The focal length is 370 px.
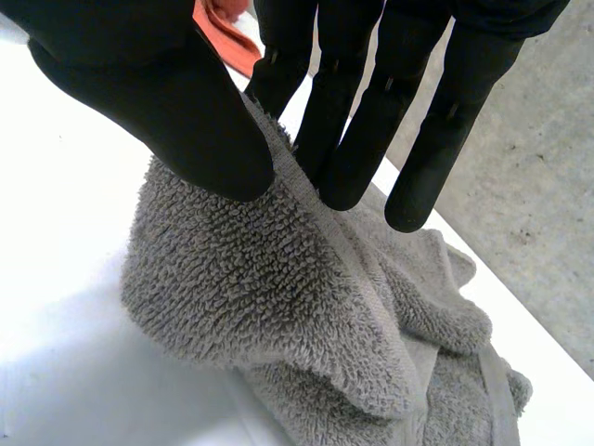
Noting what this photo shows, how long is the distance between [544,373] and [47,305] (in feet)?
1.63

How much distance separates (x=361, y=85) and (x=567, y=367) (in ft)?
1.82

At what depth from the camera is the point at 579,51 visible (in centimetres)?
50.4

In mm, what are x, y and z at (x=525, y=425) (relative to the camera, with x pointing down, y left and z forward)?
(173, -196, 306)

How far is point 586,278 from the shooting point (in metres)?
0.52

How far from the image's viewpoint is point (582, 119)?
0.51 metres

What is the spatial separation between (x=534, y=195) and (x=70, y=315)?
1.997 feet

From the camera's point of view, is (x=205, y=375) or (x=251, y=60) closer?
(x=205, y=375)

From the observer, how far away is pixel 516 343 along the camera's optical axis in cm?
42.6

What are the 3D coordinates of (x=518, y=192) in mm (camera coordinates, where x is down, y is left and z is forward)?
(-42, -346, 559)

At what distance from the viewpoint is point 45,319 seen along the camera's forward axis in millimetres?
144

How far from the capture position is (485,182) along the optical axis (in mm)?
586

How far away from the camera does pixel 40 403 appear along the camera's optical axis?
126 millimetres

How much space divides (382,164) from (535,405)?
400 millimetres

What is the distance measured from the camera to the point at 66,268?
16.4 centimetres

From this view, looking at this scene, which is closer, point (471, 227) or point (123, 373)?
point (123, 373)

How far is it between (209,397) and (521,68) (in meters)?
0.62

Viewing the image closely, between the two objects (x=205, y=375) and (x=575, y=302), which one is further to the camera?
(x=575, y=302)

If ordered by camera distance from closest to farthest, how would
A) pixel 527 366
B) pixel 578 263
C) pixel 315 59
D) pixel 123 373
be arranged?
pixel 123 373, pixel 527 366, pixel 578 263, pixel 315 59

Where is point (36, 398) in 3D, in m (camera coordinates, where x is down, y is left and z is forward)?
(0.062, 0.090, 0.126)

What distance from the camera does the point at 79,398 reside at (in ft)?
0.44

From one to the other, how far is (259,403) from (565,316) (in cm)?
55.5

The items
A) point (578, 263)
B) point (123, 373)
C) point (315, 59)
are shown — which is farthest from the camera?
point (315, 59)
